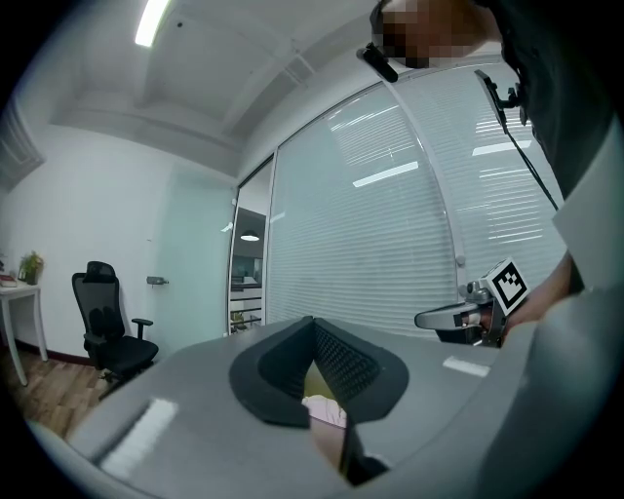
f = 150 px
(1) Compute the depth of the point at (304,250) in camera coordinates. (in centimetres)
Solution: Depth: 87.7 cm.
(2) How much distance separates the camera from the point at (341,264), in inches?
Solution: I'd say 27.9 in.
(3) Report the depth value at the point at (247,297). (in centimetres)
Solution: About 210.8 cm.
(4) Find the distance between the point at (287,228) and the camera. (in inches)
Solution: About 39.8 in.
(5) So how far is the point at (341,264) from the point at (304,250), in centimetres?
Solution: Approximately 26.1 cm.
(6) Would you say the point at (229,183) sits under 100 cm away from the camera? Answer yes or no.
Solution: No.
